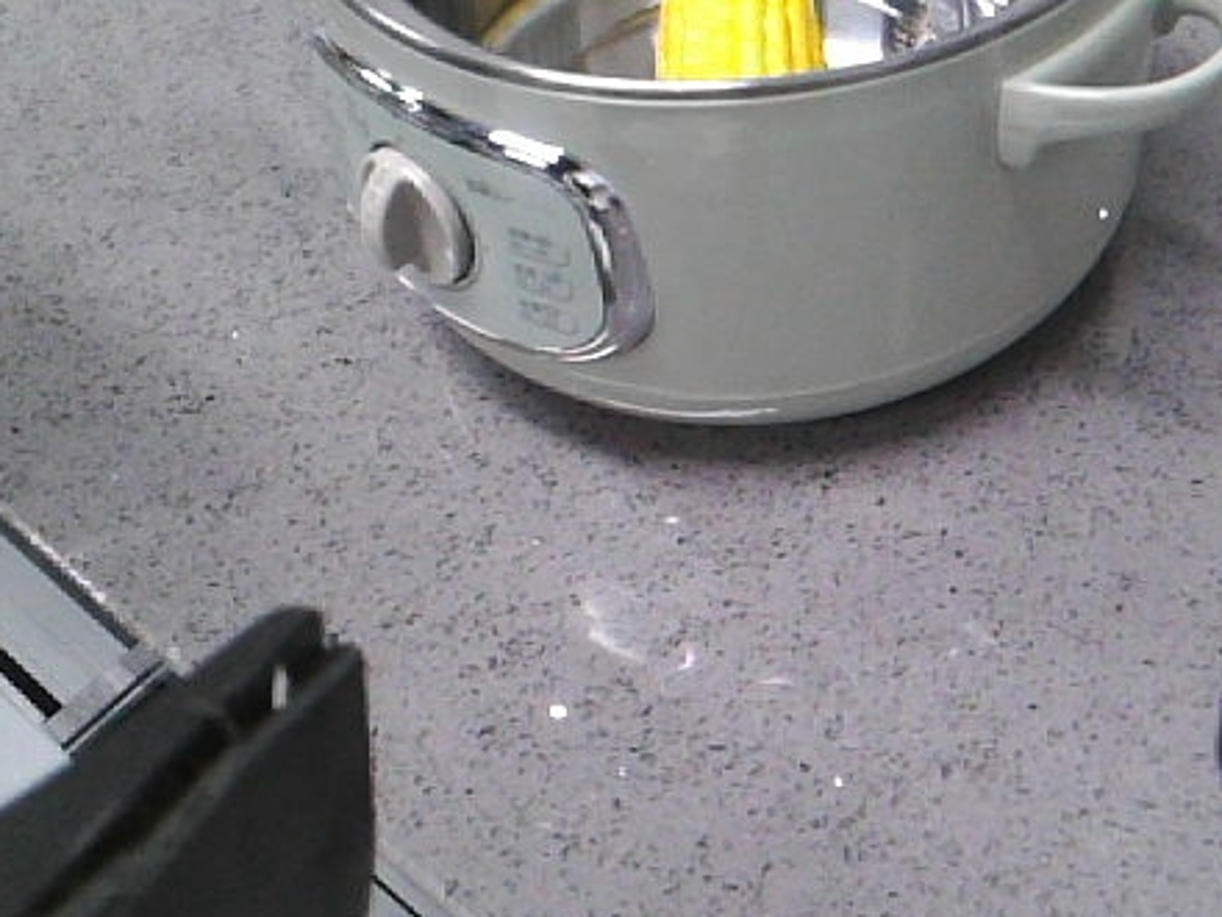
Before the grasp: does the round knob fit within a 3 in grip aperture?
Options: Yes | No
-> Yes
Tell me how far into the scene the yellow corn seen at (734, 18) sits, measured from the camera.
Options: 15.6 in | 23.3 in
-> 15.6 in
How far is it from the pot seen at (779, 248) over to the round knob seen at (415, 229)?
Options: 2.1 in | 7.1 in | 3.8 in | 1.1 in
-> 3.8 in
